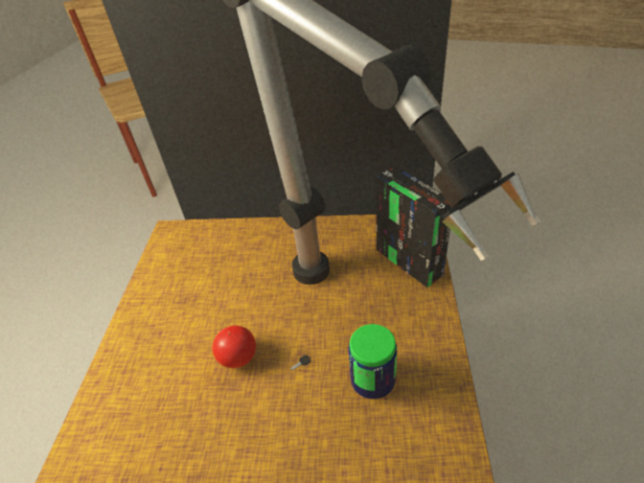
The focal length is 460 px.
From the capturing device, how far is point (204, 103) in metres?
1.187

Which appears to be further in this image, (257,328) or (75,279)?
(75,279)

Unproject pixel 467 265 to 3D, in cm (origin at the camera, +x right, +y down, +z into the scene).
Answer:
(63.0, 10.7, 195.0)

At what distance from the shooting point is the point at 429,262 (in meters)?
0.943

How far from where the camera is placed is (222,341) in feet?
2.820

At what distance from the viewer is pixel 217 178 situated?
52.95 inches

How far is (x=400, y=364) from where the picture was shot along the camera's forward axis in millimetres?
868

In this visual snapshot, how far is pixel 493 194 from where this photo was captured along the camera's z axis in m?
2.289

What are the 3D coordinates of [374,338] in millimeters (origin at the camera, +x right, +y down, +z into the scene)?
(89, 165, 773)

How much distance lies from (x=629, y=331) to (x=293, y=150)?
1533mm

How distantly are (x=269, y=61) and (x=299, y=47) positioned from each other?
373 millimetres

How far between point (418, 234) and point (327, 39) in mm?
441

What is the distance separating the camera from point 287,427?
0.802m

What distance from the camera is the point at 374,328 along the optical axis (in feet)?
2.587

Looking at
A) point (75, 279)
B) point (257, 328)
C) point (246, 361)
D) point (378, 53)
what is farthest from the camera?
point (75, 279)

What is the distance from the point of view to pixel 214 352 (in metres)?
0.868

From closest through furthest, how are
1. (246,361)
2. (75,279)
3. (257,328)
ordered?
(246,361) < (257,328) < (75,279)

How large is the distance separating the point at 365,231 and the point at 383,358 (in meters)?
0.460

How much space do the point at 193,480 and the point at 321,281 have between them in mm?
452

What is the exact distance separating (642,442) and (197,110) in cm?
163.0

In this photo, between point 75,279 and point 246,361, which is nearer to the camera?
point 246,361

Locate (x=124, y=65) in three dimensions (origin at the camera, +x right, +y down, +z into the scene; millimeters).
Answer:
(-994, -889, 2427)
